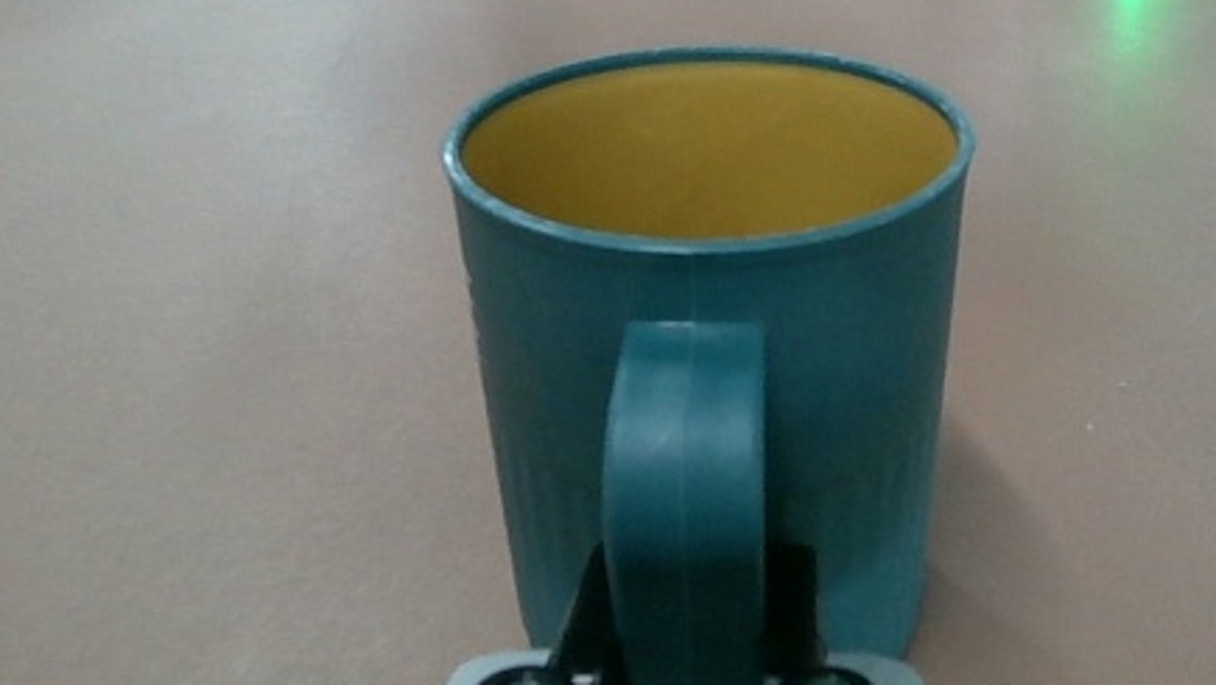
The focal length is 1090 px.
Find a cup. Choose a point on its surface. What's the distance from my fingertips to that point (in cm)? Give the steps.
Where the fingertips would meet: pixel (701, 609), depth ≈ 16.4 cm
Cup: pixel (750, 353), depth ≈ 12.5 cm
Forward = object depth - fingertip depth = 12.5 - 16.4 = -3.9 cm
Right of the fingertips ≈ 0.8 cm
Down from the fingertips ≈ -4.4 cm
Total distance = √(forward² + right² + down²) = √((-3.9)² + 0.8² + (-4.4)²) = 5.9 cm
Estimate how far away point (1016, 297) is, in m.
0.31
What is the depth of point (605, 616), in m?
0.14
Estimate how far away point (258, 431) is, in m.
0.26
